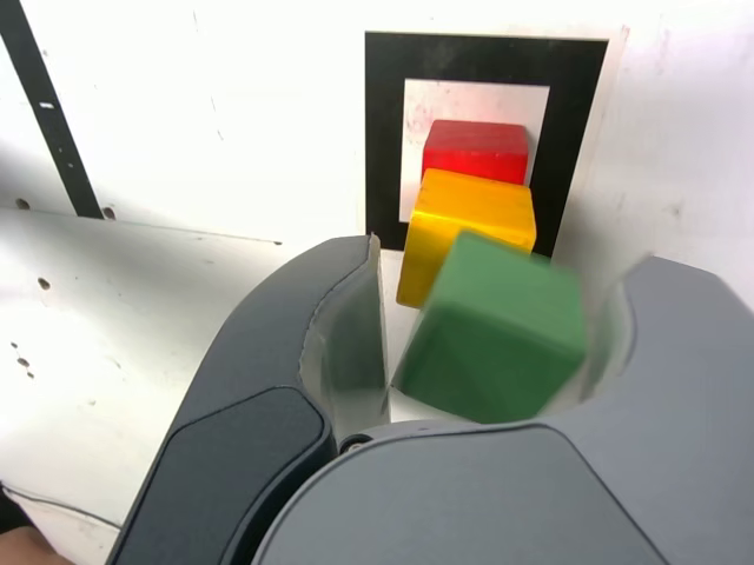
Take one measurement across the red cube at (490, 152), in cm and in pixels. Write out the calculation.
True size ≈ 3.9 cm
Edge pixels: (425, 148), (528, 155)
Size in pixels = √((528 - 425)² + (155 - 148)²) = 103 px
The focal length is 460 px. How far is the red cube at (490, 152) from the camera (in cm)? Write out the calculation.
Distance from the camera = focal length × true size / size in pixels = 460 × 3.9 / 103 = 17.4 cm
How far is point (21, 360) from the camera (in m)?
0.402
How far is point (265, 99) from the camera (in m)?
0.221
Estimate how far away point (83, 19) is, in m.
0.218
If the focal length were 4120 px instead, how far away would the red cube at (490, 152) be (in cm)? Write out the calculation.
Distance from the camera = focal length × true size / size in pixels = 4120 × 3.9 / 103 = 156.0 cm
